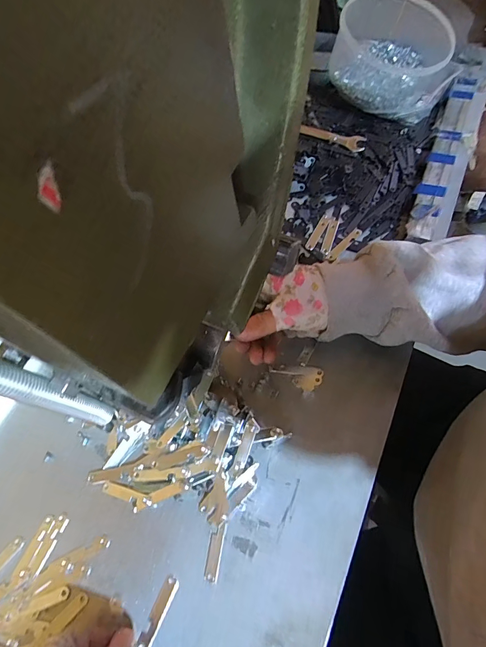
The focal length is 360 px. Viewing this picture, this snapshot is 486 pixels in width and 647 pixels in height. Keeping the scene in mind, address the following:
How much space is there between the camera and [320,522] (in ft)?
1.028

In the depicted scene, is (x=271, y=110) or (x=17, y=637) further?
(x=17, y=637)

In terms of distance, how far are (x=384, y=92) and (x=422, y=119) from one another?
6.7 centimetres

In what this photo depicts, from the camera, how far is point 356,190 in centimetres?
45.4

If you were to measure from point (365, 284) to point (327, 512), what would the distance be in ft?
0.648

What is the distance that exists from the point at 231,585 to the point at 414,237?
1.240 feet

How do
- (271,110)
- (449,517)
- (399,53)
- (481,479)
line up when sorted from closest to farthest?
(271,110)
(481,479)
(449,517)
(399,53)

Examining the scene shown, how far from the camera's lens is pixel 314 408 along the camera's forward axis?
1.164 ft

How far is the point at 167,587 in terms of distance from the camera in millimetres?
303

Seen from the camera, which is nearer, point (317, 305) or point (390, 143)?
point (317, 305)

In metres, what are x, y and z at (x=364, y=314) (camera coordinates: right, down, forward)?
(0.105, -0.009, 0.315)

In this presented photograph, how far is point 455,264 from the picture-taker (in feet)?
1.062

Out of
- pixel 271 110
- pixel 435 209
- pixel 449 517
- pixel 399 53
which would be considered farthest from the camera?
pixel 399 53

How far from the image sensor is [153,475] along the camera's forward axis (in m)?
0.333

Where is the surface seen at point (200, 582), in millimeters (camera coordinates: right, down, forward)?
(-34, 211, 302)

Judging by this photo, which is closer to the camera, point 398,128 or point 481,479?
point 481,479

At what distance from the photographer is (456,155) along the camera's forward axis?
0.443 m

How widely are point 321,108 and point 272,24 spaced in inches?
17.69

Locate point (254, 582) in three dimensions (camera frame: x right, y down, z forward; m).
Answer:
(0.009, 0.208, 0.298)

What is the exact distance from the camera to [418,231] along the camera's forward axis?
399 millimetres

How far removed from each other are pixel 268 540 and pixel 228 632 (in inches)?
2.72

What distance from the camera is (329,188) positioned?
0.460m

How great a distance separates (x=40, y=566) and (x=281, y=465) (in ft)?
0.746
